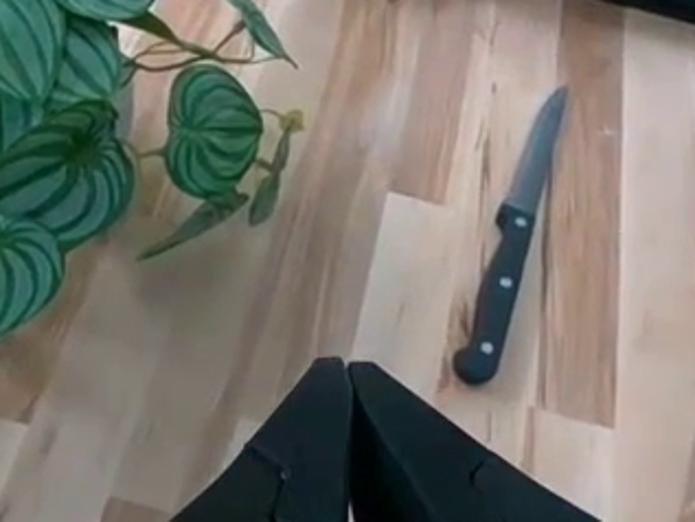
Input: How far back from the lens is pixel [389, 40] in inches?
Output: I'd estimate 17.9 inches.
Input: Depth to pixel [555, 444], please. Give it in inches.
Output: The camera is 13.6 inches from pixel [555, 444].
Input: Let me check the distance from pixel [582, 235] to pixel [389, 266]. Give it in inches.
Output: Estimated: 4.5 inches.
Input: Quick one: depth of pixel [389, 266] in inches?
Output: The camera is 14.8 inches from pixel [389, 266].
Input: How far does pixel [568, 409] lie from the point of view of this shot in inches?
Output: It's about 14.0 inches away.
